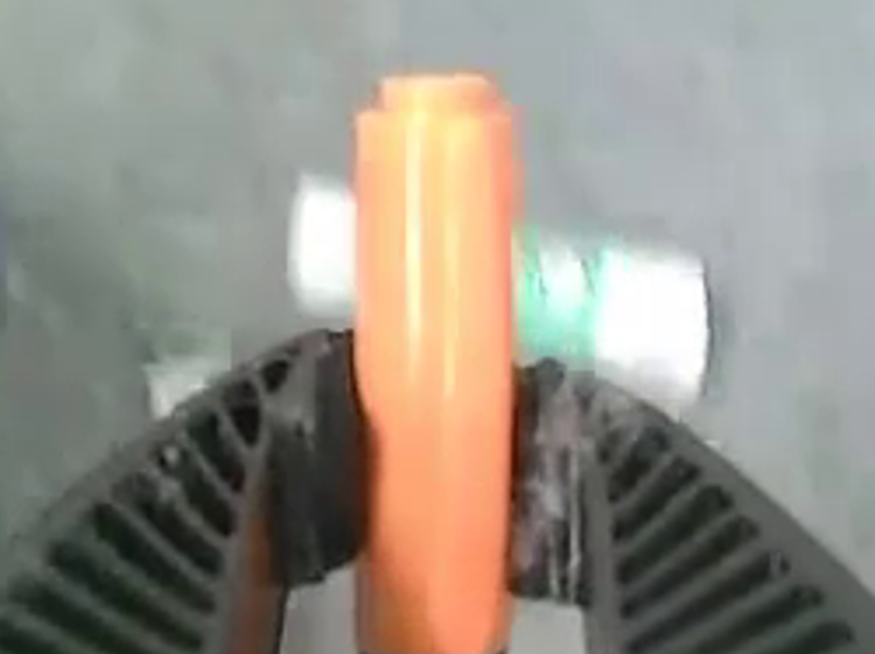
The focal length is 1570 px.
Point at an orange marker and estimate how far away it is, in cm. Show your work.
Position in the image: (435, 155)
Edges: (369, 510), (509, 510)
Span in the image = 509 − 369 = 140 px
True span ≈ 1.1 cm
Depth = focal length × true span ÷ span in the image = 1570 × 1.1 ÷ 140 = 12.3 cm
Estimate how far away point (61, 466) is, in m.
0.29
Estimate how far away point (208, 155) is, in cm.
33.4
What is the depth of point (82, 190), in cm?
32.4
